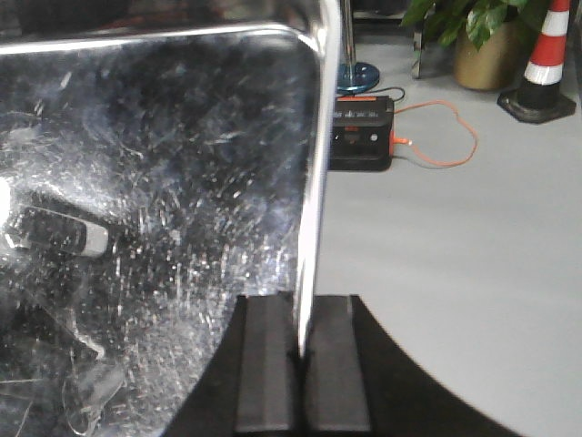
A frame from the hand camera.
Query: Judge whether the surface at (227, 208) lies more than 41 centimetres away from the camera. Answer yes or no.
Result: no
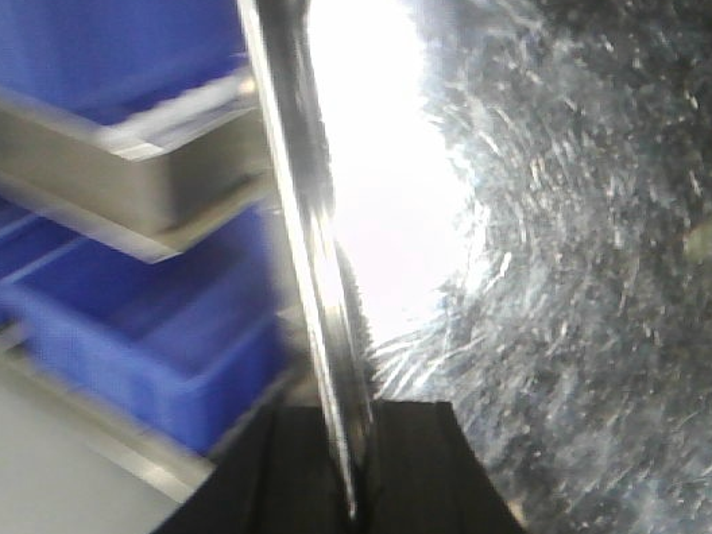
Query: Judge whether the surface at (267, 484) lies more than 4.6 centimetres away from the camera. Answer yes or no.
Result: yes
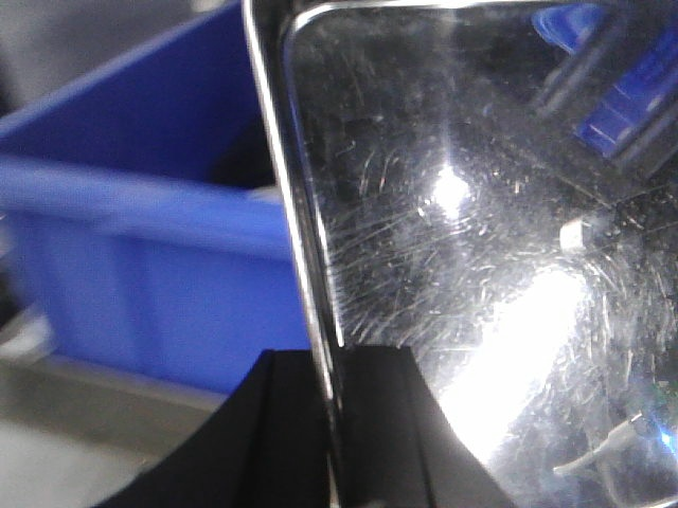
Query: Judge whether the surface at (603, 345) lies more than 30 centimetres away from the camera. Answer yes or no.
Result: no
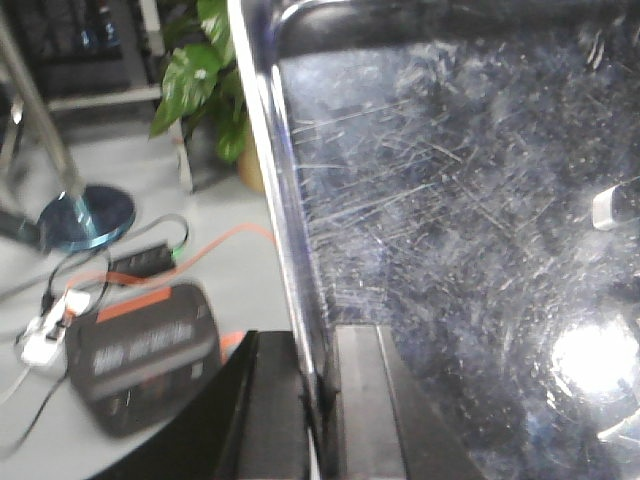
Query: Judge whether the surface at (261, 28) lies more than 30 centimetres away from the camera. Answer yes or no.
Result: no
